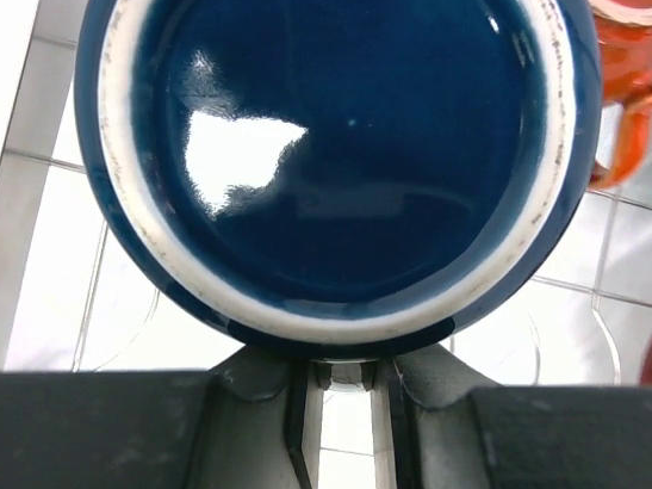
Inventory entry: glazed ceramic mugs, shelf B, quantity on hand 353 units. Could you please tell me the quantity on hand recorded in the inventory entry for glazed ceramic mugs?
The recorded quantity on hand is 353 units.

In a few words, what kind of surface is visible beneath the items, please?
White tiles with grout lines

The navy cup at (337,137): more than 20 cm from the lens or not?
No

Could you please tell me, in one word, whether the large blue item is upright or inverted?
Inverted

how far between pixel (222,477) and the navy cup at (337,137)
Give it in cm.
5.4

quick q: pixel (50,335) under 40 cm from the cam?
Yes

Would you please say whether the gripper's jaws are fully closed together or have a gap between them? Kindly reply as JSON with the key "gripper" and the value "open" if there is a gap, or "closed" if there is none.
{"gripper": "open"}

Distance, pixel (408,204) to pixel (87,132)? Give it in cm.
5.4

